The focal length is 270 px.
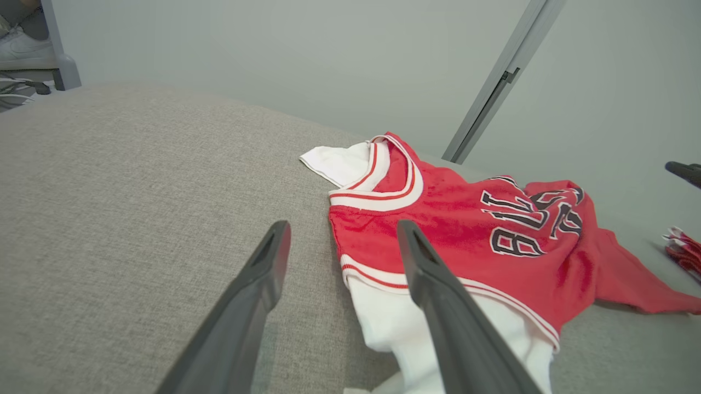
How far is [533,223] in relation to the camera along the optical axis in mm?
250

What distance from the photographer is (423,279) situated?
0.256ft

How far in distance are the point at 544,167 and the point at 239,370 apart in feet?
2.921

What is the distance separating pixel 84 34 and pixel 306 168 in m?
0.732

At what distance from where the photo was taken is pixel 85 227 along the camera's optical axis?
0.518 feet

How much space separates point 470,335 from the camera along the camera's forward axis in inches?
2.39

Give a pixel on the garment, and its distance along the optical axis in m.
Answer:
(465, 218), 0.236 m

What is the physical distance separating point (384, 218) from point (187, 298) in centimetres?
14.8

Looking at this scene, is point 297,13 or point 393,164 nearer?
point 393,164

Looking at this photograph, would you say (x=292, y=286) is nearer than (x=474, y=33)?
Yes

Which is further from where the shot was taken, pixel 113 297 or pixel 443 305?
pixel 113 297

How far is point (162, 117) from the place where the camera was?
0.908ft

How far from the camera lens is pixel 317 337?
0.490ft

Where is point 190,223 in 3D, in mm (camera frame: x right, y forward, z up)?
(-110, 181, -9)

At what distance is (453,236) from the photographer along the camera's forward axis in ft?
0.758

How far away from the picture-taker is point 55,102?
0.840 ft

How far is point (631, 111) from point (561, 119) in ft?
0.546

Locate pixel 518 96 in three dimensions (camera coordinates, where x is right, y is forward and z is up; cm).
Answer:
(39.5, 62.8, 27.3)
